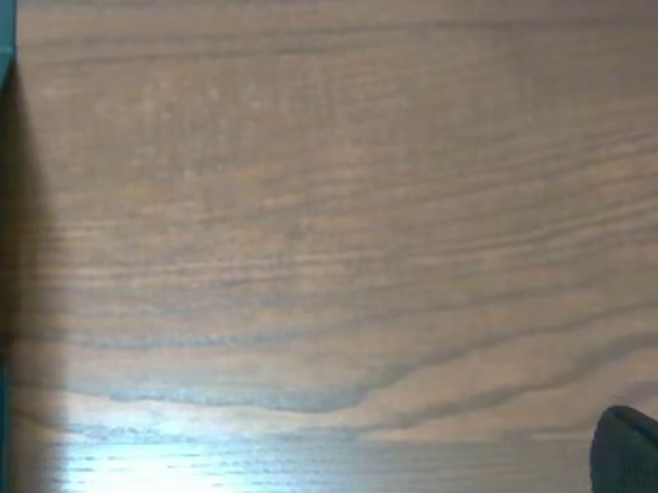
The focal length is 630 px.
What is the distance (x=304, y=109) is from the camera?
0.31m

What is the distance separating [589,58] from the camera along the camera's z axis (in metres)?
0.30

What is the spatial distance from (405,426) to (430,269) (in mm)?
74

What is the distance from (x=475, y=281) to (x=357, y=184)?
7.2 centimetres

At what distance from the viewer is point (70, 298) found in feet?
1.04

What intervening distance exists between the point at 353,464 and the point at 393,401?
3.6 centimetres

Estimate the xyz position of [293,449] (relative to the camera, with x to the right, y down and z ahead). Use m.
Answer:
(-0.018, 0.098, 0.304)

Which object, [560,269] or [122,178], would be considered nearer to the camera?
[560,269]

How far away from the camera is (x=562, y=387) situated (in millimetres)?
294

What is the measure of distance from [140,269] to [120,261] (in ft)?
0.04

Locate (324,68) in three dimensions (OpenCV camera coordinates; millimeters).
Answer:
(-3, -88, 310)

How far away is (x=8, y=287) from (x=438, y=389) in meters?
0.23

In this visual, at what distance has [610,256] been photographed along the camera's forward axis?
29.4 cm

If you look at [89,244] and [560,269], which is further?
[89,244]

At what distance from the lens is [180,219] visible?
1.029 ft

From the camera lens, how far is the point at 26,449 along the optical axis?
317 mm

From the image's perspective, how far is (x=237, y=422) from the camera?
0.31 meters

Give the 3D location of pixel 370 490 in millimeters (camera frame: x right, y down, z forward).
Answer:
(19, 114, 300)

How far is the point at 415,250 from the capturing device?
30.3 cm

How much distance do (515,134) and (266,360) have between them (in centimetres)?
16.0
